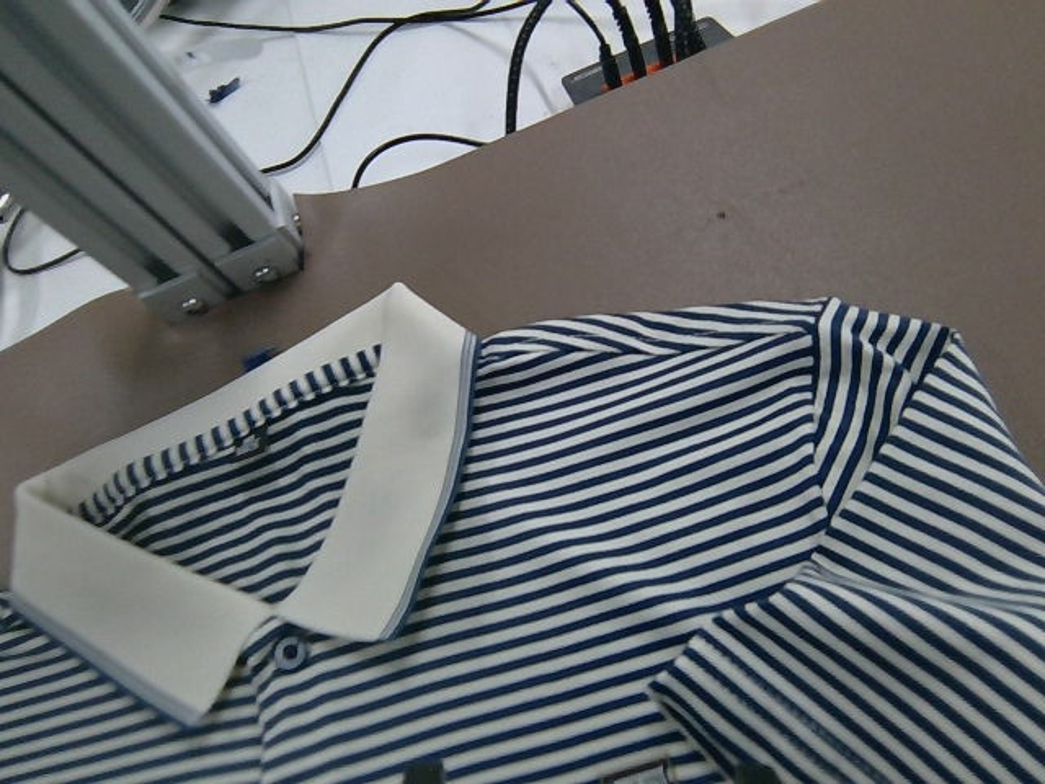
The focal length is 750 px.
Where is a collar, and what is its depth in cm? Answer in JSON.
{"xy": [165, 629], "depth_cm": 25.1}
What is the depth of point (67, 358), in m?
0.324
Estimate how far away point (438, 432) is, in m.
0.257
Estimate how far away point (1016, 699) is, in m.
0.175
